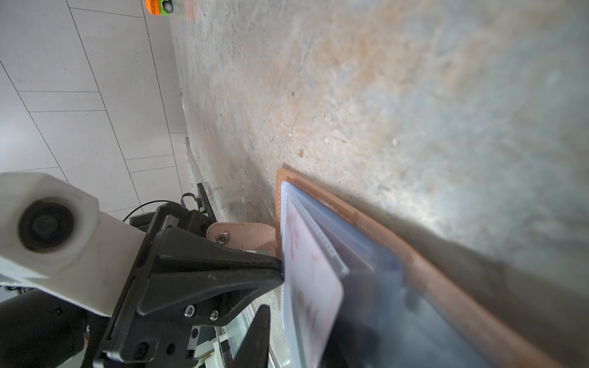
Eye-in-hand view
The point at (x=301, y=109) — depth (meters)?
0.088 m
The point at (x=188, y=142) — depth (meters)?
0.580 m
So how much further back is the point at (x=110, y=199) than the point at (x=516, y=339), then (meters)?
0.568 m
Does the point at (x=159, y=60) appear closer to the camera than the point at (x=49, y=266) in this picture? True or false?
false
the depth at the point at (x=291, y=49) (meters)?
0.086 m
I'm wondering how far the point at (x=291, y=49) is from the point at (x=159, y=60). Use meters.
0.573 m
Compute the norm of the vector from the point at (x=301, y=109) to the point at (x=516, y=339). Use meters.
0.087 m
